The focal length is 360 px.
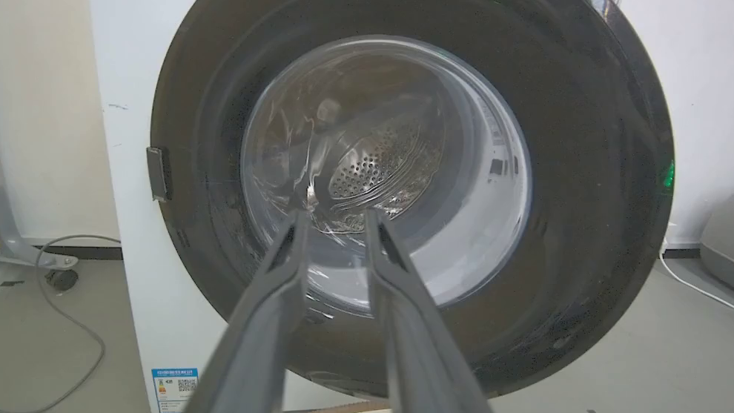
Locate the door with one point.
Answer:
(585, 162)

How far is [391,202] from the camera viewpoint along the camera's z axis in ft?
1.76

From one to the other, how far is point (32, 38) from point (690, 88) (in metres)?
1.80

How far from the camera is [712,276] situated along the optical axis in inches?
51.55

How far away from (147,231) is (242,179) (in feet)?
0.47

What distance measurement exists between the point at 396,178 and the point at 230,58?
0.27 m

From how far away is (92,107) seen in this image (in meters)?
0.84

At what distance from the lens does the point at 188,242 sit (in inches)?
16.95

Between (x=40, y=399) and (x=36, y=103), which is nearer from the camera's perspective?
(x=40, y=399)

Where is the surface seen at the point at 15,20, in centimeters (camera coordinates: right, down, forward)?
(-79.6, -42.4, 73.1)

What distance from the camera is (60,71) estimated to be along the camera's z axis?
793 mm

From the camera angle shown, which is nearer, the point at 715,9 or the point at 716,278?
the point at 715,9

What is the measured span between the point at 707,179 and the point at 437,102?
1.37m

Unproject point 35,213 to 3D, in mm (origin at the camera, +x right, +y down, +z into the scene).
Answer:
(-906, 22, 917)

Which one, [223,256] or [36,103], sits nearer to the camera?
[223,256]

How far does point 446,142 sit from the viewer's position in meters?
0.51

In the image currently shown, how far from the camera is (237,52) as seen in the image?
1.182ft

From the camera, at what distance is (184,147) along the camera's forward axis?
0.39m
